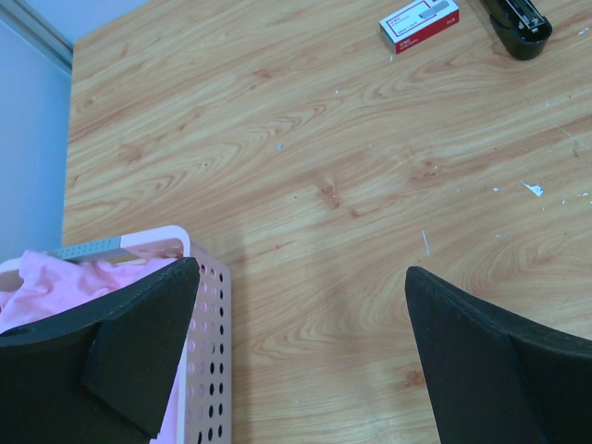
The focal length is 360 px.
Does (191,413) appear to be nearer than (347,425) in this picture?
Yes

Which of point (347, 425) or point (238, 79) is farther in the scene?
point (238, 79)

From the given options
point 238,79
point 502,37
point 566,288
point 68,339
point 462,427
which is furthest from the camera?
point 238,79

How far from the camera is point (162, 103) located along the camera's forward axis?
1.499ft

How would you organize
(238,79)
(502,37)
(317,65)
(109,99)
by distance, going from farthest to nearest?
(109,99) > (238,79) > (317,65) > (502,37)

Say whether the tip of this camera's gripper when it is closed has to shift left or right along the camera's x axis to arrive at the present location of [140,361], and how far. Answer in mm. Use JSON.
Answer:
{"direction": "left", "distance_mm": 44}

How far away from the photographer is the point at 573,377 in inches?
2.20

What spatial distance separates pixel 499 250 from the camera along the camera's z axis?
27.6 centimetres

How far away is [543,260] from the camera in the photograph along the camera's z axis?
26.4cm

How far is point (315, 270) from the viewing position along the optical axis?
0.32 m

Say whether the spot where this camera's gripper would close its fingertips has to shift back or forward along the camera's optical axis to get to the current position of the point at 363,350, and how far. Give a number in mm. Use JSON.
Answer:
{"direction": "forward", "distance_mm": 133}

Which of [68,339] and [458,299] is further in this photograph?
[458,299]

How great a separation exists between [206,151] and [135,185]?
0.319 feet

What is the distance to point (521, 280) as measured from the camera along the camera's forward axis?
0.867ft

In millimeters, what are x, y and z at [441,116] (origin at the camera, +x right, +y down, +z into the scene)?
(129, -100, 330)

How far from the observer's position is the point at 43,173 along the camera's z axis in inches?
18.83

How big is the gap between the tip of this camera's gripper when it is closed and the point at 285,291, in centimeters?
17.5

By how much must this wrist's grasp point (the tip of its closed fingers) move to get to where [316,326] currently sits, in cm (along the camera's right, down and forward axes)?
(1.3, 6.6, 15.1)

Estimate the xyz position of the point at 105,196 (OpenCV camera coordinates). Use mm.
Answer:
(-235, -35, 431)

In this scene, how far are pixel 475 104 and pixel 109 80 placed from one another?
0.48 metres

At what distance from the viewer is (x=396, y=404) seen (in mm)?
262

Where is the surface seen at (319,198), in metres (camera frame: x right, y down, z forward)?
(0.017, -0.025, 0.340)

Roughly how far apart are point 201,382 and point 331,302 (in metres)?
0.12

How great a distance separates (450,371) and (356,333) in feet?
0.63

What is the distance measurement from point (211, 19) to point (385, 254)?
0.40 m

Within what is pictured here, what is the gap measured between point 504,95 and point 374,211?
0.15 metres

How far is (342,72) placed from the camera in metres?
0.38
